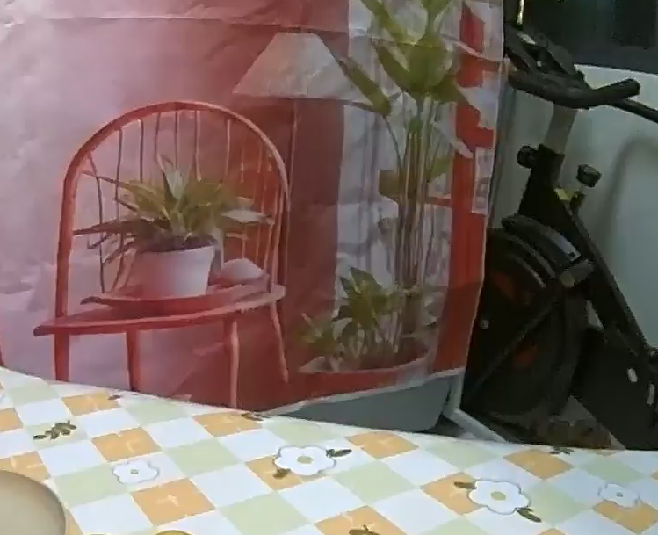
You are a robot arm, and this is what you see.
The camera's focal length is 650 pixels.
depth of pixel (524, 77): 1.24 m
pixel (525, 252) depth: 1.47 m
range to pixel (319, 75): 1.16 m
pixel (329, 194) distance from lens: 1.24 m
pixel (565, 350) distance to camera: 1.41 m
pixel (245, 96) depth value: 1.09 m
